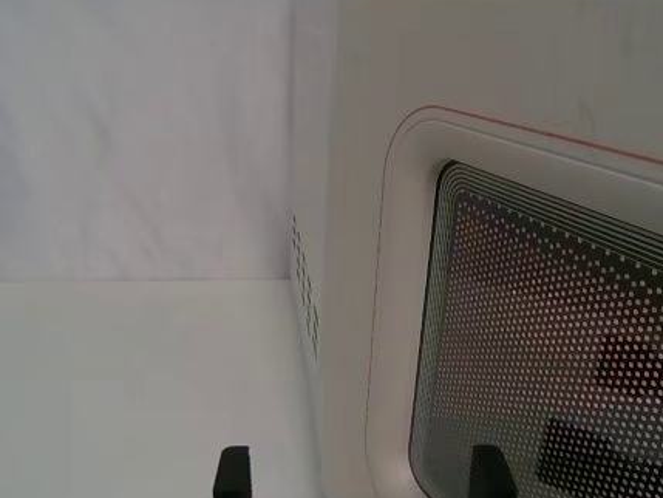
what depth is pixel (178, 422) at
Measure in centimetres. A rough figure will do. Leave out the unit.
=> 38
What's the camera depth reading for pixel (132, 276) (centimetres)? A rough figure will do. Leave out the unit.
=> 56
what depth is pixel (266, 156) at
Measure in centimetres. A rough figure will do. Leave out the unit.
=> 53
How much greater is the camera distance to pixel (125, 217) than to pixel (62, 444) (centimetres)? A rough figure will do. Leave out the unit.
=> 19
In this picture, how far from the camera is pixel (231, 416) (centimetres)? A rough figure will do. Leave out the unit.
=> 39
What's the distance to pixel (45, 215) from the camera position (centimetres)? A rough figure will do. Leave out the unit.
=> 53
How distant is pixel (132, 276) from pixel (266, 156) (centimetres)? A rough figure will do. Leave out the unit.
=> 17
